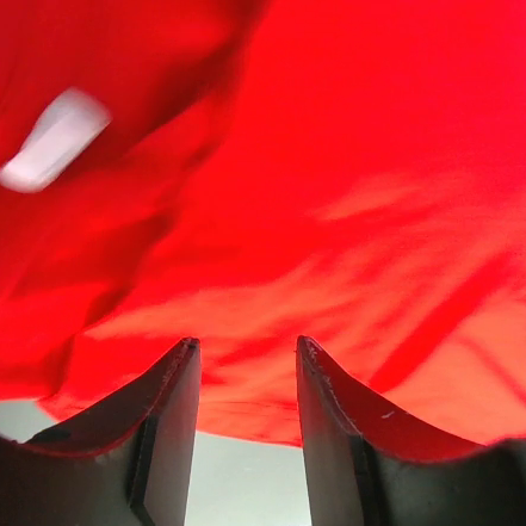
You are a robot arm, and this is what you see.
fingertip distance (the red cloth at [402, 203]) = 8 cm
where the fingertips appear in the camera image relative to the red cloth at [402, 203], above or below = below
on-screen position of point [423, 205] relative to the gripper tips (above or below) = above
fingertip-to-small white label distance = 8 cm
